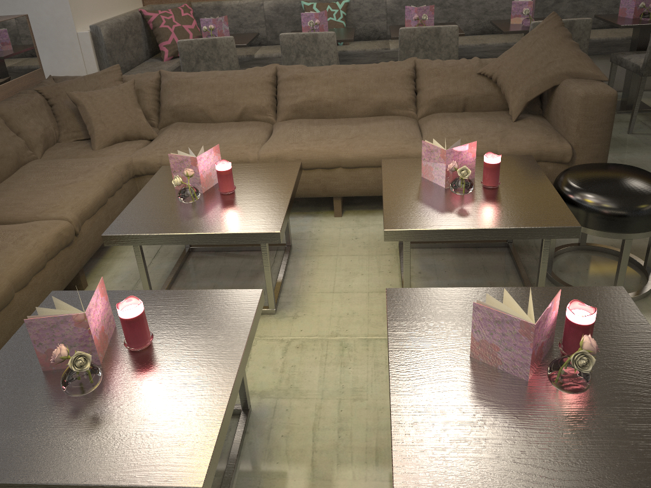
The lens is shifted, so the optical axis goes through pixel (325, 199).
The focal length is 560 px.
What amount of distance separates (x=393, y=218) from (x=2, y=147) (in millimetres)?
1881

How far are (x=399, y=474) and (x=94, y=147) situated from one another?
95.2 inches

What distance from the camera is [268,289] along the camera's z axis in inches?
85.4

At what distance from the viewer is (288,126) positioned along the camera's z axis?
3064mm

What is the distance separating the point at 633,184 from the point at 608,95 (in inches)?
25.2

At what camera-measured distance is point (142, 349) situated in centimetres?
144

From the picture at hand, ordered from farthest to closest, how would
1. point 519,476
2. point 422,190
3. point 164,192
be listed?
1. point 164,192
2. point 422,190
3. point 519,476

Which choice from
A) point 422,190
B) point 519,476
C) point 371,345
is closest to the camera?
point 519,476

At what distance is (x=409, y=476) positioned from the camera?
107cm

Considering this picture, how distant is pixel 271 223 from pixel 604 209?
120cm

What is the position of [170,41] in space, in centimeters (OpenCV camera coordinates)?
(-128, -131, 464)

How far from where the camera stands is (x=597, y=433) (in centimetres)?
113

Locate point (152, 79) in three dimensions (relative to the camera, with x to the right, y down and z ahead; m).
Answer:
(-1.00, -0.70, 3.27)

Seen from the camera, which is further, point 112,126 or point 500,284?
point 112,126

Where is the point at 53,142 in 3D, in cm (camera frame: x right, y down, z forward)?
(-146, -31, 301)

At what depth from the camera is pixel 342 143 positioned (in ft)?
9.13

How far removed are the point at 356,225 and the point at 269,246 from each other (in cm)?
47

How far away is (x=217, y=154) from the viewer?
237cm

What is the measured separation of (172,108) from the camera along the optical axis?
3192mm

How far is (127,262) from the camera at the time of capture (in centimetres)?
266

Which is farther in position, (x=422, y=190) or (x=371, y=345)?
(x=422, y=190)

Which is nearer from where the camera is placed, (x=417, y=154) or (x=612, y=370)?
(x=612, y=370)

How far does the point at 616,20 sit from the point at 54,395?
415cm
